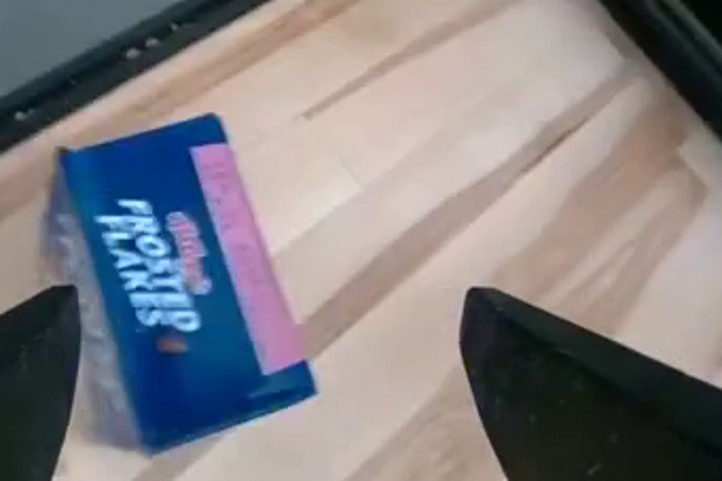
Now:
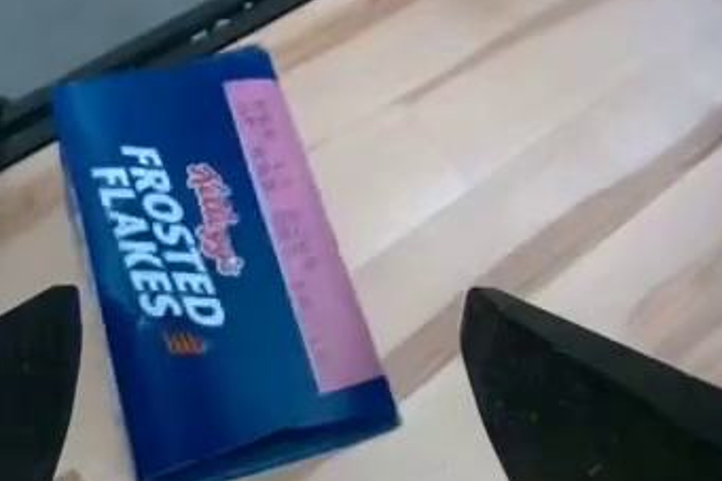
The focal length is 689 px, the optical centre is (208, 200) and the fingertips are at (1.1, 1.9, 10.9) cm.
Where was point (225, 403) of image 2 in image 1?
[198, 387]
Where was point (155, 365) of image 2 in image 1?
[147, 361]
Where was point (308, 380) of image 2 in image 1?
[255, 366]
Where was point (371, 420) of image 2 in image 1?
[296, 391]
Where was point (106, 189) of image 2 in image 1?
[108, 232]
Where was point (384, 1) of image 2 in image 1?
[289, 26]
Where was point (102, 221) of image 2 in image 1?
[105, 255]
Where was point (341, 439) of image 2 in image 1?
[274, 406]
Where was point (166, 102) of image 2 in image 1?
[148, 163]
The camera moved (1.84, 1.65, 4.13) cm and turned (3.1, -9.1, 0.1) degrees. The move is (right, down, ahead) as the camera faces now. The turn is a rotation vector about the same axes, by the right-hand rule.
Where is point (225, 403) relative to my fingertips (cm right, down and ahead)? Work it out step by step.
Match in image 1: (198, 387)
Lens distortion: small
Corrected for the turn = (198, 387) rotated by (-3.1, 9.1, -0.1) degrees = (309, 430)
Shift in x = 309 - 225 = 84 px
Pixels from centre = 309 - 208 = 101 px
Depth = (focal length * move right - pixels from centre * move ahead) / shift = (689 * 1.84 - 101 * 4.13) / 84 = (1267.76 - 417.13) / 84 = 850.63 / 84 = 10.1 cm
Right of the camera = (x - centre x) * depth / focal length = (225 - 208) * 10.1 / 689 = 0.2 cm
Down from the camera = (y - centre y) * depth / focal length = (403 - 200) * 10.1 / 689 = 3.0 cm
Offset = (right, down, depth) - fingertips = (0.2, 3.0, 10.1) - (1.1, 1.9, 10.9) = (-0.9, 1.1, -0.8) cm
Between the fingers? yes
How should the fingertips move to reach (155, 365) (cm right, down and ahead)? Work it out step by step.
Match in image 1: (147, 361)
Lens distortion: small
Corrected for the turn = (147, 361) rotated by (-3.1, 9.1, -0.1) degrees = (257, 401)
Shift in x = 257 - 155 = 102 px
Pixels from centre = 257 - 208 = 49 px
Depth = (focal length * move right - pixels from centre * move ahead) / shift = (689 * 1.84 - 49 * 4.13) / 102 = (1267.76 - 202.37) / 102 = 1065.39 / 102 = 10.4 cm
Right of the camera = (x - centre x) * depth / focal length = (155 - 208) * 10.4 / 689 = -0.8 cm
Down from the camera = (y - centre y) * depth / focal length = (365 - 200) * 10.4 / 689 = 2.5 cm
Offset = (right, down, depth) - fingertips = (-0.8, 2.5, 10.4) - (1.1, 1.9, 10.9) = (-1.9, 0.6, -0.5) cm
Between the fingers? yes
